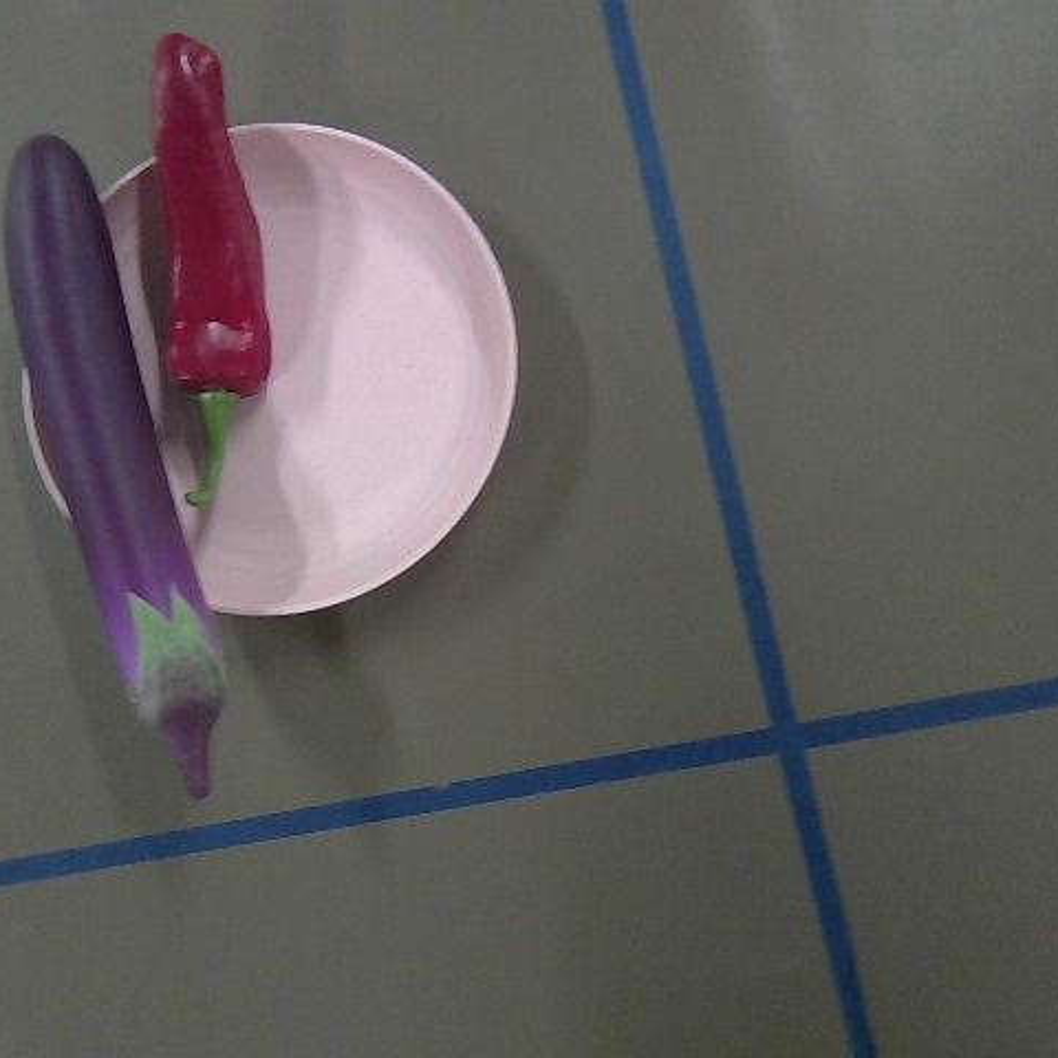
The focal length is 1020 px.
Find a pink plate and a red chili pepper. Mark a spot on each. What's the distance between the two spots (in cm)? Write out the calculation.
Pink plate: at (369, 441), depth ≈ 41.8 cm
Red chili pepper: at (217, 347), depth ≈ 39.5 cm
Difference in the image plane ≈ 6.6 cm
Depth difference = 41.8 − 39.5 = 2.3 cm
Total distance = √(difference in the image plane² + depth difference²) = √(6.6² + 2.3²) = 7.0 cm
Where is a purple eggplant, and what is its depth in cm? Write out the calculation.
Location: (65, 292)
Edges: (23, 145), (199, 796)
Apparent size = √((199 − 23)² + (796 − 145)²) = 674 px
Real size ≈ 25.1 cm
Distance = focal length × real size / apparent size = 1020 × 25.1 / 674 = 38.0 cm
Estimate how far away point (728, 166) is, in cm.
41.9
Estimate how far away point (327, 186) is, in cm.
42.6
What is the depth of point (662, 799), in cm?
39.3
